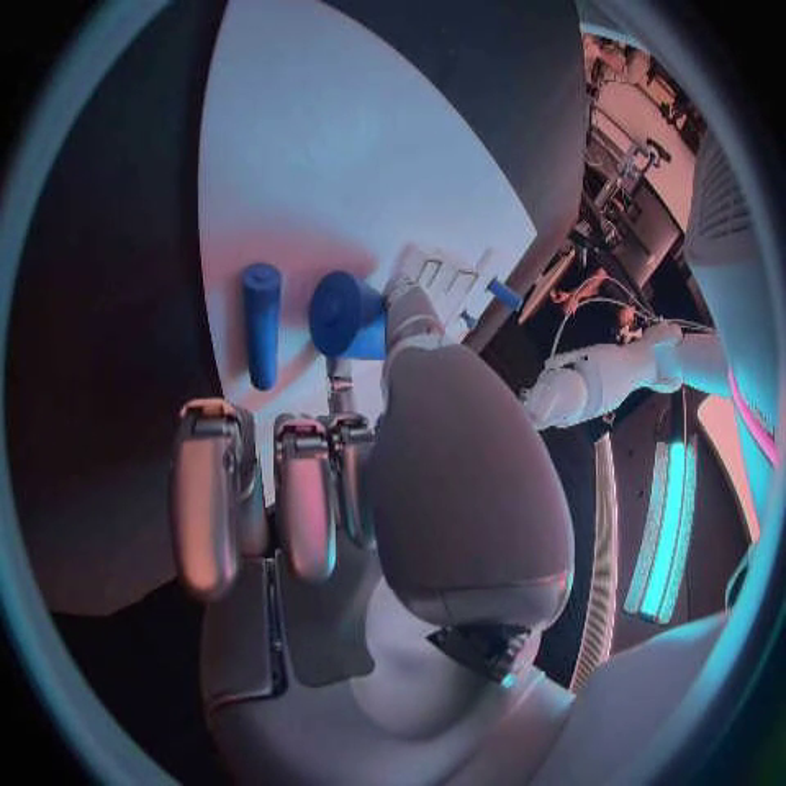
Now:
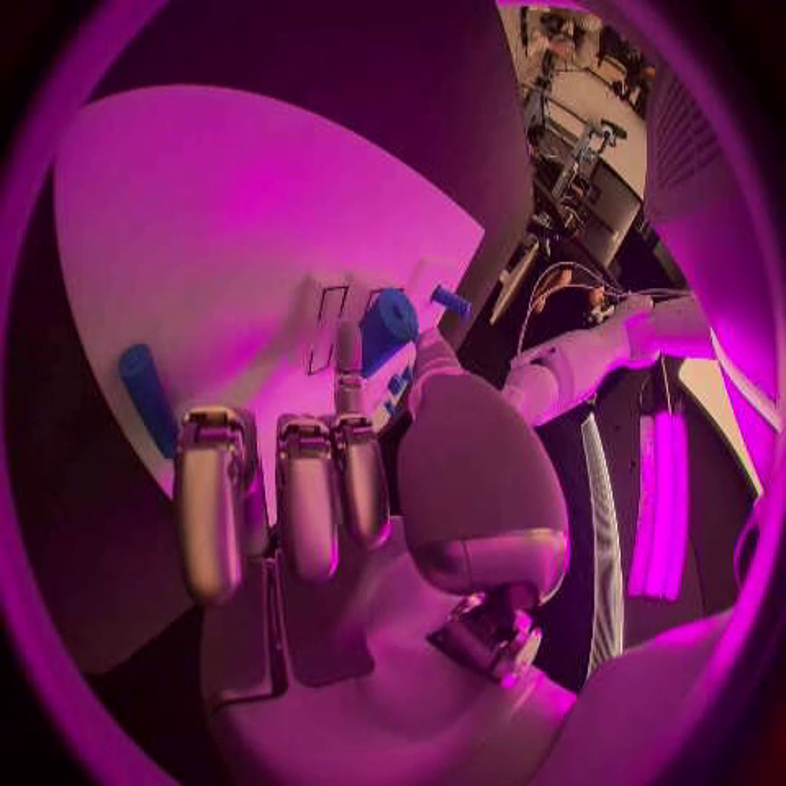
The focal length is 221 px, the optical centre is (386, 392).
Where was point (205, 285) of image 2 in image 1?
[335, 225]
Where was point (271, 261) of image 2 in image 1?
[391, 220]
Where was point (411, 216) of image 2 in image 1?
[492, 210]
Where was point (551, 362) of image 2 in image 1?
[582, 369]
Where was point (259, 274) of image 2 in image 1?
[379, 229]
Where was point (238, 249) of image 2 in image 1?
[370, 200]
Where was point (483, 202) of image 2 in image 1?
[543, 206]
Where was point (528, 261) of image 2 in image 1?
[562, 266]
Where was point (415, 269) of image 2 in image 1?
[483, 256]
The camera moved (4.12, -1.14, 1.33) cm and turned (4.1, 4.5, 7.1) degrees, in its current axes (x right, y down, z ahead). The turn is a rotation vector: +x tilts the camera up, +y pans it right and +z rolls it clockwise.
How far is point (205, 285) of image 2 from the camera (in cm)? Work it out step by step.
Match in image 1: (335, 225)
Lens distortion: too large to triangulate
Depth by eye ≈ 7.0 cm
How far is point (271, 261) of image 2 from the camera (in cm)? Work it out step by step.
Match in image 1: (391, 220)
Lens distortion: too large to triangulate
Depth by eye ≈ 9.0 cm
